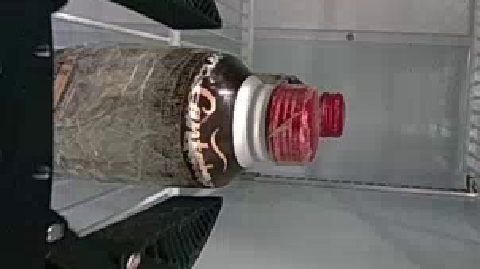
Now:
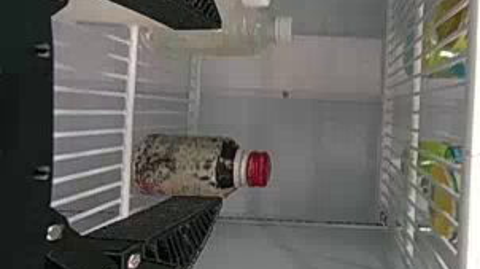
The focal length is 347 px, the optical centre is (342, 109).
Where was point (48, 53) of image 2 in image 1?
on the gripper
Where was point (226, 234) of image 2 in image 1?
[288, 196]
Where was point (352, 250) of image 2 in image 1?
[442, 220]
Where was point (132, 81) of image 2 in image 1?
hidden
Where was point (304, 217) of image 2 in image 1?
[373, 180]
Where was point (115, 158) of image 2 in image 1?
hidden
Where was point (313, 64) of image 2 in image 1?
out of view
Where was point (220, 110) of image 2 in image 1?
[276, 56]
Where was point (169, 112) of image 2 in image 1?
hidden
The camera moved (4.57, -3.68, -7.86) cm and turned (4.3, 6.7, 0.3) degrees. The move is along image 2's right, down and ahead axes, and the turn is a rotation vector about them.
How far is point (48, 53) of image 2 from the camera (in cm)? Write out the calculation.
Same point in image 1: it moves with the camera, so can't triangulate
Depth ≈ 7.7 cm
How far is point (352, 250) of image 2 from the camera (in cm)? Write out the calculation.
Same point in image 1: (442, 220)
Lens distortion: small
Without the rotation = (442, 220) rotated by (-4.3, -6.7, -0.3) degrees = (402, 246)
Shift in x = 402 - 352 = 50 px
Pixels from centre = 402 - 342 = 60 px
Depth = (focal length * move right - pixels from centre * move ahead) / shift = (347 * 4.57 - 60 * (-7.86)) / 50 = (1585.79 - (-471.6)) / 50 = 2057.39 / 50 = 41.1 cm
